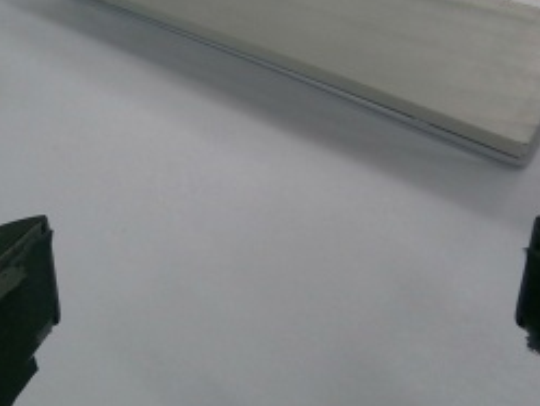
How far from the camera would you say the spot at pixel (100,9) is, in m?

0.393

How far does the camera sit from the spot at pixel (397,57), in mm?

306

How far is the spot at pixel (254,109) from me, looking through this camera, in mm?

299

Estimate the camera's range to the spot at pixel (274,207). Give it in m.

0.244

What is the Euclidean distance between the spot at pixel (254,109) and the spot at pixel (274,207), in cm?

8.3

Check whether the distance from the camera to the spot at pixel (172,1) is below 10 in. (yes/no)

no

